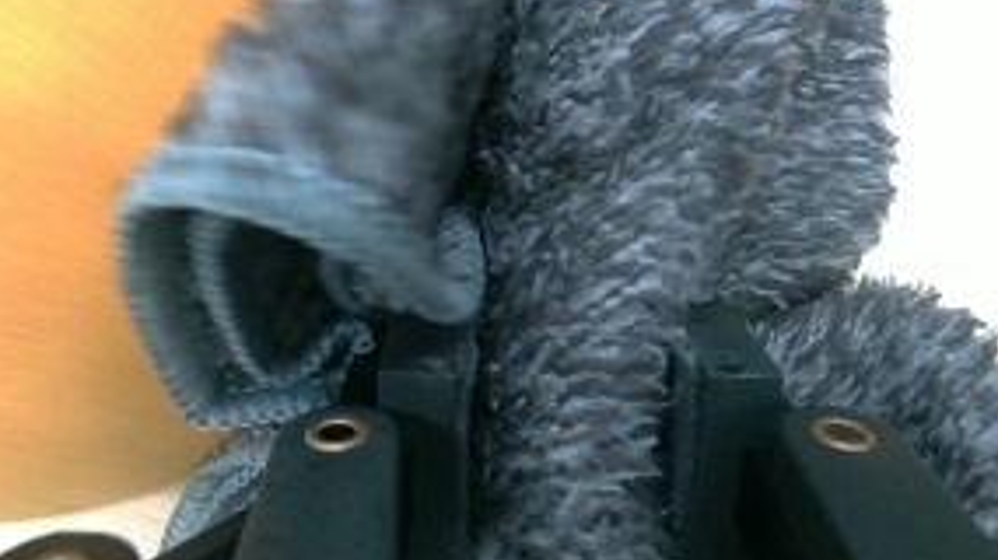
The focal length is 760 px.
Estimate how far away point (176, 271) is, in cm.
8.3
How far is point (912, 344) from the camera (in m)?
0.095
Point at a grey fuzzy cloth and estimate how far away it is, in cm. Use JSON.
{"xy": [548, 75], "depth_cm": 8.4}
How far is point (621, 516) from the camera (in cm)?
7.9
